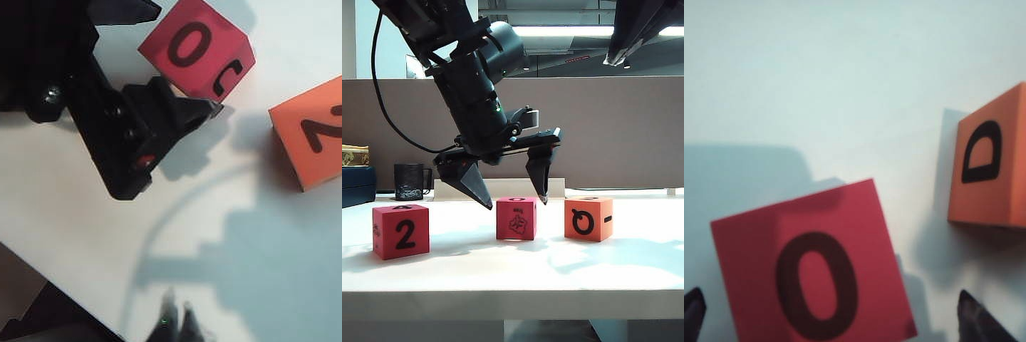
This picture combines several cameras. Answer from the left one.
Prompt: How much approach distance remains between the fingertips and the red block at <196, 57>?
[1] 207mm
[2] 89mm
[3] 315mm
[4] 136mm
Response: [1] 207mm

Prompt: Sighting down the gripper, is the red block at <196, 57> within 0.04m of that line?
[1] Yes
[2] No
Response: [1] Yes

